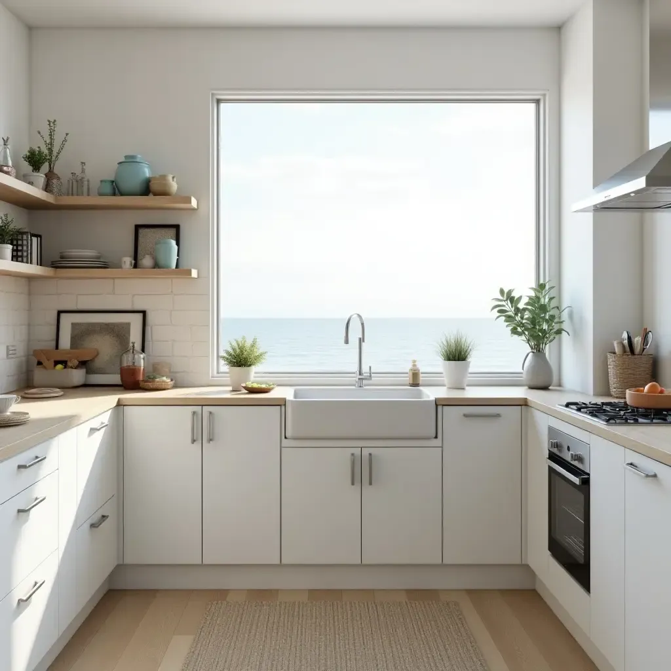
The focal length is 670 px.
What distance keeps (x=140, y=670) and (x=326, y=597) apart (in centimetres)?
97

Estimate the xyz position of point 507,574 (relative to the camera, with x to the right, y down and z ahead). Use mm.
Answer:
(858, 1191, 3326)

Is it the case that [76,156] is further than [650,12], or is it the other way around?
[76,156]

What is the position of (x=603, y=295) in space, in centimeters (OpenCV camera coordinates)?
(137, -20, 342)

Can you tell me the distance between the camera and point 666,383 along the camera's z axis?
3.15 m

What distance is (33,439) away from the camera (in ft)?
7.38

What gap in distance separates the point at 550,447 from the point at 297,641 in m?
1.35

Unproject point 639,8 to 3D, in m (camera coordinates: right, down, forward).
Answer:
(1.55, -1.66, 3.39)

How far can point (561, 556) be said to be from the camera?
9.16 feet

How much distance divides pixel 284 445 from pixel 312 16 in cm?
229

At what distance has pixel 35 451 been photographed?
2.31 meters

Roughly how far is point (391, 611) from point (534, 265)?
2.11 m

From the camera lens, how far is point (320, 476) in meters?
3.22

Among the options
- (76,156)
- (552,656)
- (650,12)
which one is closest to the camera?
(552,656)

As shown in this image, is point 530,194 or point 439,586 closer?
point 439,586

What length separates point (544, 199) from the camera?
12.8 feet

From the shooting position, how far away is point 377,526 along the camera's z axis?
10.6ft

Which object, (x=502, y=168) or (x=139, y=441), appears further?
(x=502, y=168)

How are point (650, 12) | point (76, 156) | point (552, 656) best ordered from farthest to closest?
point (76, 156)
point (650, 12)
point (552, 656)

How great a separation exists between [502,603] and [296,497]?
1.09 metres

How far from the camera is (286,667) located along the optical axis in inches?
101

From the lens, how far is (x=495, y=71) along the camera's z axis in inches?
149

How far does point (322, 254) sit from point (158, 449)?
60.1 inches
